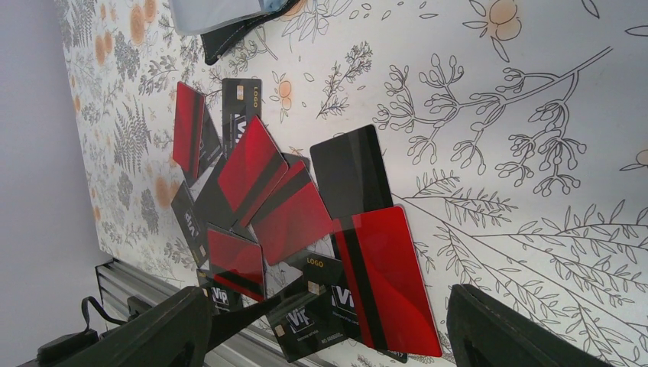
Prompt: fingertips to the black VIP card at [192, 225] under 160 mm?
Response: no

Prompt: How far do I shift left or right to line up with the red card at [291, 221]?
Response: Something like 31 mm to the left.

